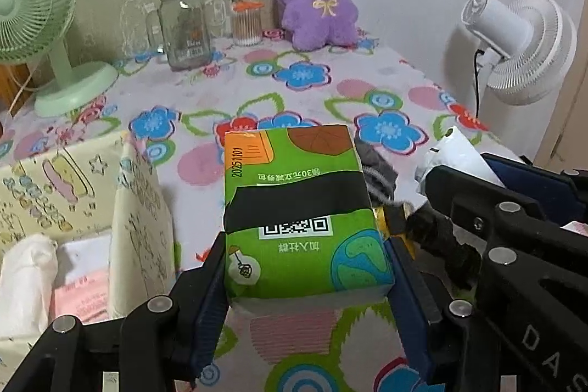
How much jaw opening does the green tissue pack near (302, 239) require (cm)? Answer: roughly 5.0 cm
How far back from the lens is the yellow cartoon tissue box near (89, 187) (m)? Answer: roughly 0.213 m
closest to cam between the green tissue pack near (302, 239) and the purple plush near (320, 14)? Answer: the green tissue pack
